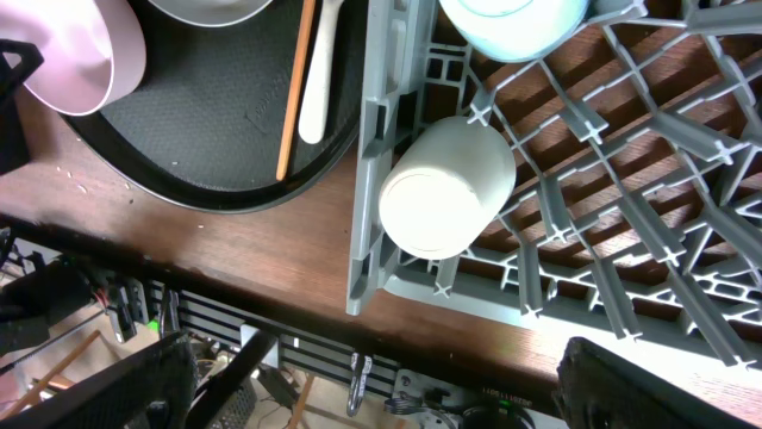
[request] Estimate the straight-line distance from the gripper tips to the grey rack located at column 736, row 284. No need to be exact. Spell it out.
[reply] twenty-nine centimetres
